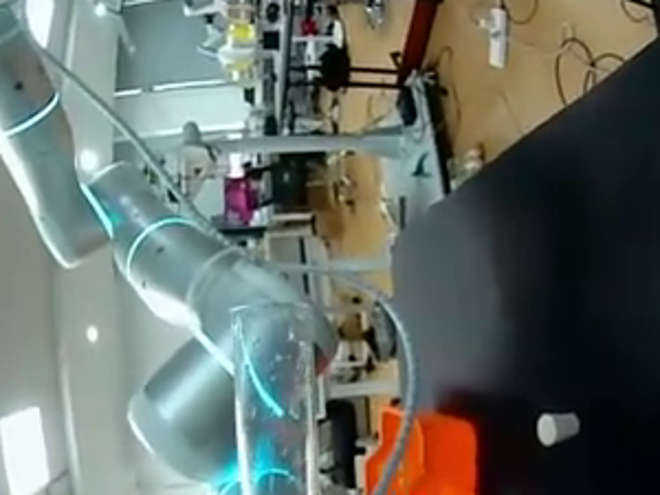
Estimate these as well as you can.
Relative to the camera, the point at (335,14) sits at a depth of 416 cm.
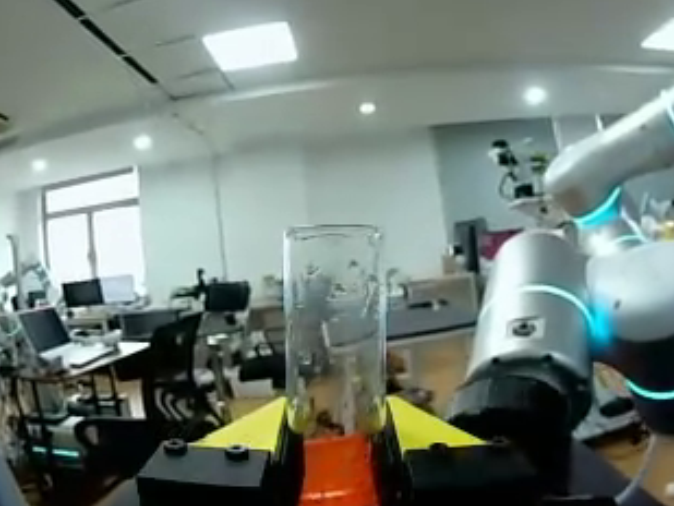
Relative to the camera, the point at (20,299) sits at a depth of 251 cm.
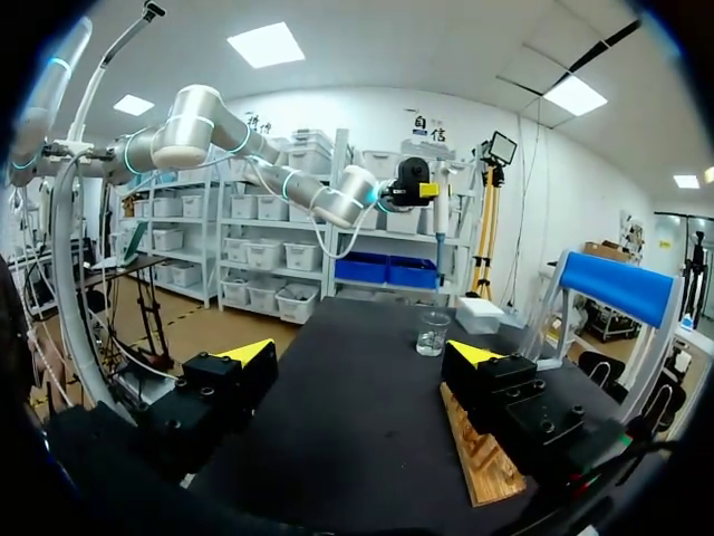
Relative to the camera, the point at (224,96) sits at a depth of 218 cm.
